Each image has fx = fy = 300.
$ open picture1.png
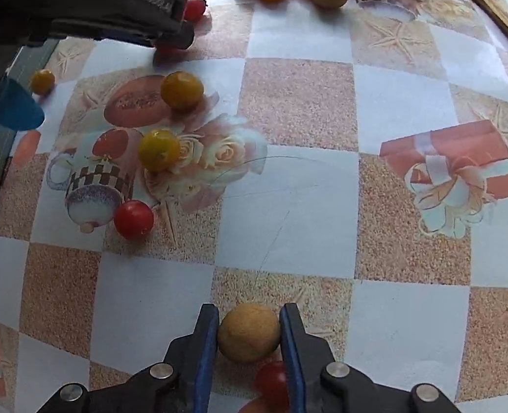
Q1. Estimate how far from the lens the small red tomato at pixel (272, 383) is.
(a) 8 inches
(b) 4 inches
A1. (b) 4 inches

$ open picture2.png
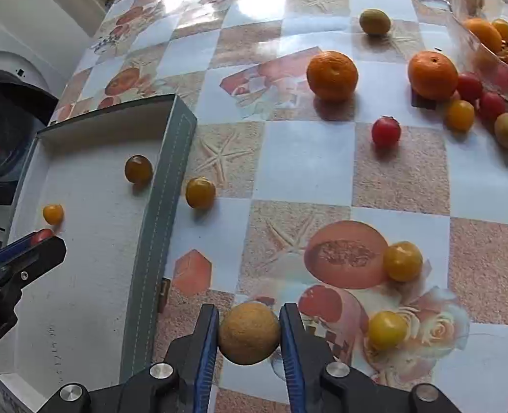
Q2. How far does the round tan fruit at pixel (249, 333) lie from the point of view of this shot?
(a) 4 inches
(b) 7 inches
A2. (a) 4 inches

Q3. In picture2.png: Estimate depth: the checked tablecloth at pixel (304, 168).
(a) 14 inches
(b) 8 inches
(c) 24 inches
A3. (b) 8 inches

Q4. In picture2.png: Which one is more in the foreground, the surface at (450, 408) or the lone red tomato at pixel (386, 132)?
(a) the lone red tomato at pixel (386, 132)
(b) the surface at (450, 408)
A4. (b) the surface at (450, 408)

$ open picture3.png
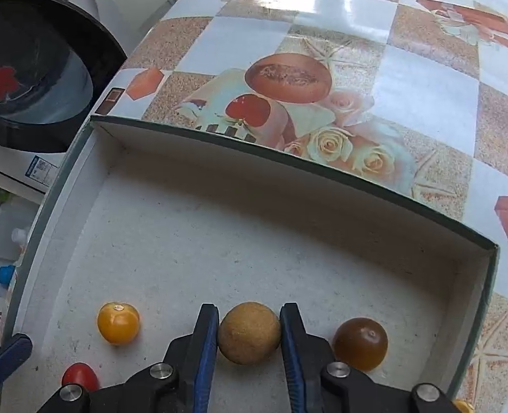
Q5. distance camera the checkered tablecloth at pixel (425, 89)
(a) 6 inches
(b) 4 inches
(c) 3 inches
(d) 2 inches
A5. (a) 6 inches

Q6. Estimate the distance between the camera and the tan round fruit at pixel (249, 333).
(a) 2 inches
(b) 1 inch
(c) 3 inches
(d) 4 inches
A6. (d) 4 inches

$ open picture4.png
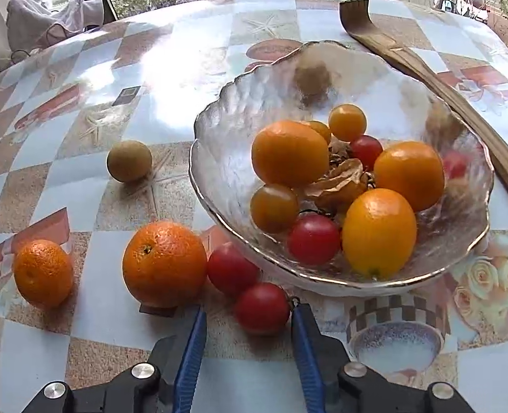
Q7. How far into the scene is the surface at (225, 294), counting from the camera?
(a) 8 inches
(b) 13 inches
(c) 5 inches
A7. (c) 5 inches

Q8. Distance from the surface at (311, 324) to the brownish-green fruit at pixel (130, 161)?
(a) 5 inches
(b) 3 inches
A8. (a) 5 inches

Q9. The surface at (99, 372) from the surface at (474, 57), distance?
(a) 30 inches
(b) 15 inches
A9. (b) 15 inches

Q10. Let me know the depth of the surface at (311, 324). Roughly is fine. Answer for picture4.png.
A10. 4 inches

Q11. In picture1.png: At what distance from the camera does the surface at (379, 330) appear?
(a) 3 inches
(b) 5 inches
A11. (b) 5 inches

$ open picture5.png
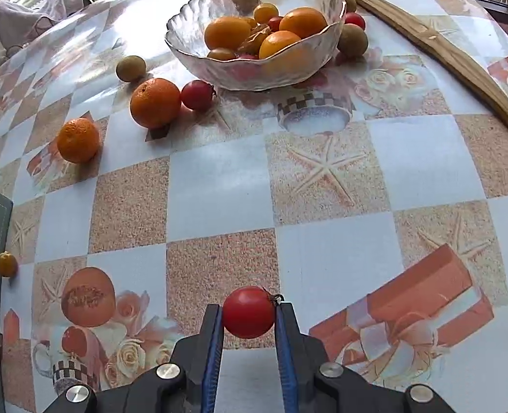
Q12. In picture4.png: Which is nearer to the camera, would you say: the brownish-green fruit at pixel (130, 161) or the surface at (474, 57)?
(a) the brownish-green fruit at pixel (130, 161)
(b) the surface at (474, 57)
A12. (a) the brownish-green fruit at pixel (130, 161)

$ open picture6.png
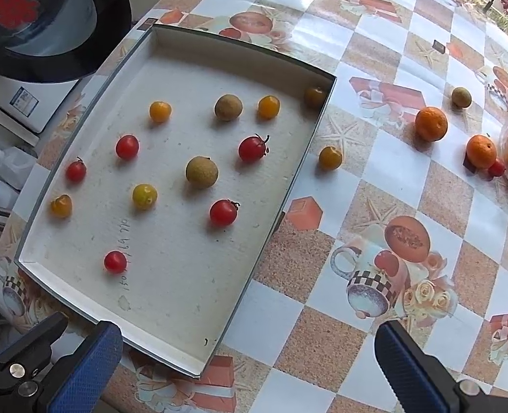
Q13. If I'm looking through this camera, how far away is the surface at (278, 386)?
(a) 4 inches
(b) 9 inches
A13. (b) 9 inches

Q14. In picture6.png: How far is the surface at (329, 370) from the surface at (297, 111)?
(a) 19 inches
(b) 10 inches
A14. (b) 10 inches

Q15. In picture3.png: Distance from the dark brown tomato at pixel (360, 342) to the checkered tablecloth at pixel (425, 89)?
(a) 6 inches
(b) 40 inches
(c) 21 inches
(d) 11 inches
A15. (a) 6 inches

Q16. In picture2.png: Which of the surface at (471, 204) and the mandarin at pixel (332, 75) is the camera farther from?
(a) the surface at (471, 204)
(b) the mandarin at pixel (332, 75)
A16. (b) the mandarin at pixel (332, 75)

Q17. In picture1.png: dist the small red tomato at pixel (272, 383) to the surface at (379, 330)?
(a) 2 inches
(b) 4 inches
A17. (a) 2 inches

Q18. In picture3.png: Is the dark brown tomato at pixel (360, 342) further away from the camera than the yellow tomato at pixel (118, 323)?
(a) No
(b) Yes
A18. (a) No

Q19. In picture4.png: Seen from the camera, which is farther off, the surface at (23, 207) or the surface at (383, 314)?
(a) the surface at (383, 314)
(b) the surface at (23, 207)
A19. (b) the surface at (23, 207)

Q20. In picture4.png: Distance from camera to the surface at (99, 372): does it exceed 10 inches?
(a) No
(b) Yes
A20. (a) No

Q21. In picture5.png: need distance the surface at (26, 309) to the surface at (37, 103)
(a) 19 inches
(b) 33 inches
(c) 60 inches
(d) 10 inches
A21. (d) 10 inches

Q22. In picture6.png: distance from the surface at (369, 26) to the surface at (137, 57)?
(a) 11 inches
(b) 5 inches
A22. (a) 11 inches

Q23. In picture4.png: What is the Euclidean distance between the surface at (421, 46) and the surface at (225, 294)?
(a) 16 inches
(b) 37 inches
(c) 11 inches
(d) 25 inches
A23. (c) 11 inches

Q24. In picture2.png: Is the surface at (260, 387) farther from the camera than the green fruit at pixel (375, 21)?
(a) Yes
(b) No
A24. (b) No

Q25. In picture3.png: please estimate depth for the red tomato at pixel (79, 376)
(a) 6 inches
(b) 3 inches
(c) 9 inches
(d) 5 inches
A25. (d) 5 inches

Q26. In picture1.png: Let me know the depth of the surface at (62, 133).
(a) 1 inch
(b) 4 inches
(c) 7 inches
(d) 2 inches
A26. (c) 7 inches

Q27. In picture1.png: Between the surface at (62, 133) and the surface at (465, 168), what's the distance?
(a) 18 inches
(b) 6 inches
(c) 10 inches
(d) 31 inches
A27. (c) 10 inches

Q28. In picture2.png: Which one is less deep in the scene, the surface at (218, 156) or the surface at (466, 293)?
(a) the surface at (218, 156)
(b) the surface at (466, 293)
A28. (b) the surface at (466, 293)

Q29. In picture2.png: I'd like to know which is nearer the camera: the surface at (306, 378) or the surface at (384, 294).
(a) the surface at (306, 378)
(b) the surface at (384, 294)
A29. (a) the surface at (306, 378)

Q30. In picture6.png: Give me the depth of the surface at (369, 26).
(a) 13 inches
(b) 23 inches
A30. (a) 13 inches

